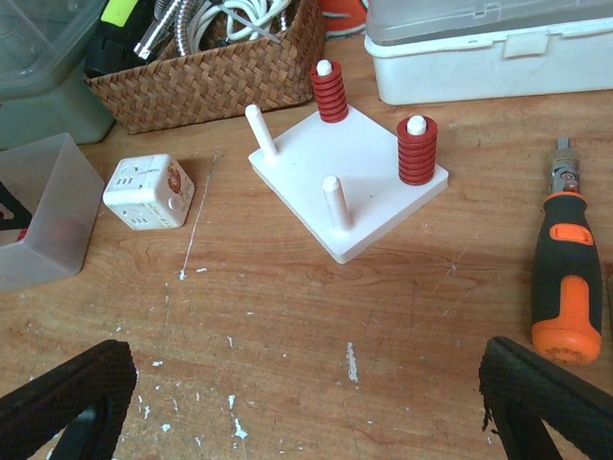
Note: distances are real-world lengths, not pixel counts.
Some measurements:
- distance from point (349, 367) to point (296, 126)? A rough figure will do.
- 25 centimetres
- For this image, is point (170, 300) less than 49 centimetres away from the camera?
- yes
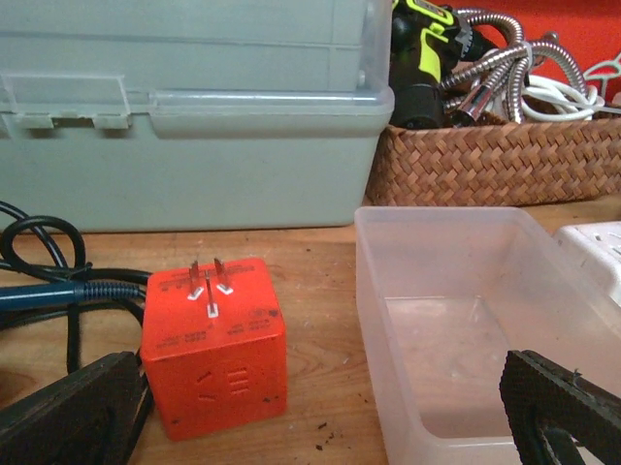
- distance from point (452, 198) to point (21, 35)? A rough figure will do.
- 33 centimetres
- For this image, is point (485, 384) less than 30 centimetres away from the camera?
- yes
